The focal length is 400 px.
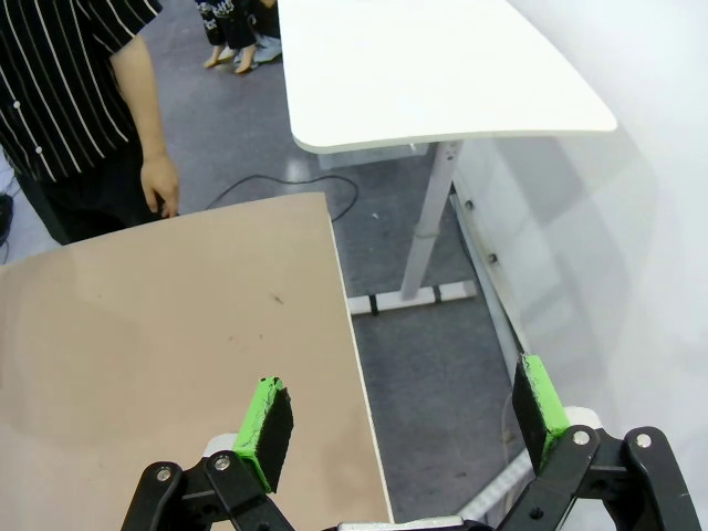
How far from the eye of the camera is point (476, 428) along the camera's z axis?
1.071m

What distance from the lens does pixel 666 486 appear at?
64 millimetres

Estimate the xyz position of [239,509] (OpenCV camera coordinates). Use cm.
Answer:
(-2.6, 5.5, 8.3)

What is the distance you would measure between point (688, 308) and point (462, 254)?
895 millimetres

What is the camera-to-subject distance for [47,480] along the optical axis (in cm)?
32.5

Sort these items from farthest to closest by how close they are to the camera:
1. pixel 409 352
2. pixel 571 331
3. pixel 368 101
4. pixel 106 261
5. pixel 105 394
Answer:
1. pixel 409 352
2. pixel 571 331
3. pixel 368 101
4. pixel 106 261
5. pixel 105 394

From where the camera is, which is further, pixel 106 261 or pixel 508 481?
pixel 508 481

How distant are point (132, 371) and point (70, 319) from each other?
0.131m

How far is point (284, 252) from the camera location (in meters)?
0.464

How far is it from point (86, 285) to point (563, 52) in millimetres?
968

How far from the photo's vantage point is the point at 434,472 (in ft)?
3.331

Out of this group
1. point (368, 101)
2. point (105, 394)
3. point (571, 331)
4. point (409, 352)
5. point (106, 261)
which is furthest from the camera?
point (409, 352)

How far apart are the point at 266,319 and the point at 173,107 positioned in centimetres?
183.3

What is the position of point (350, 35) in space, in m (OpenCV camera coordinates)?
(0.004, -0.456, 0.669)

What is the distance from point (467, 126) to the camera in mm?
543

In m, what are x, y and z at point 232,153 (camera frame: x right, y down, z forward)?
(-0.484, -0.525, 1.602)

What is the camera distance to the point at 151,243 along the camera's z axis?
1.574 feet

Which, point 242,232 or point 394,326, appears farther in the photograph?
point 394,326

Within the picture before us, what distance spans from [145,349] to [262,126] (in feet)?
4.870

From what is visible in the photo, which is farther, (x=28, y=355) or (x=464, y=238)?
(x=464, y=238)

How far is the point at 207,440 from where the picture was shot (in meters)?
0.359

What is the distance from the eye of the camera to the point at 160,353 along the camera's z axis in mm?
405

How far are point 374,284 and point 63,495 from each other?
108.0 centimetres
